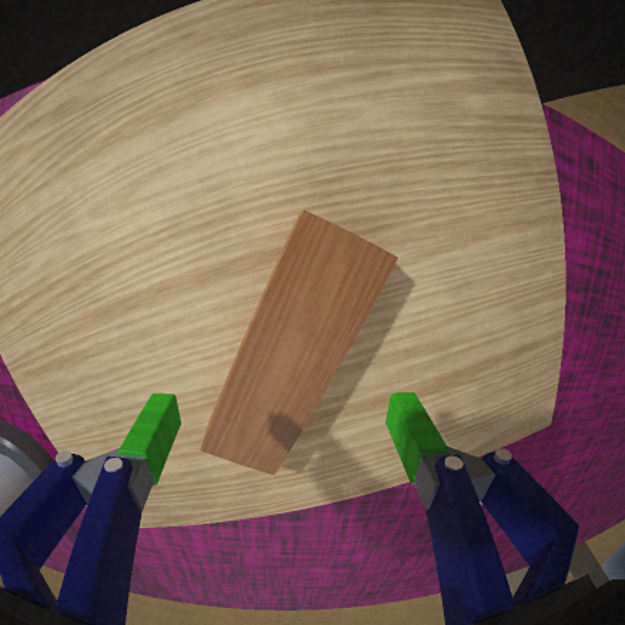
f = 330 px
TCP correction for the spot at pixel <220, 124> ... left: 3 cm, then up: 10 cm
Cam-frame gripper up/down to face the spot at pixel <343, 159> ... up
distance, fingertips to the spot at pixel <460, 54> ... 19 cm
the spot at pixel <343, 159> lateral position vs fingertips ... right: 3 cm
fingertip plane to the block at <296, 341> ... 5 cm
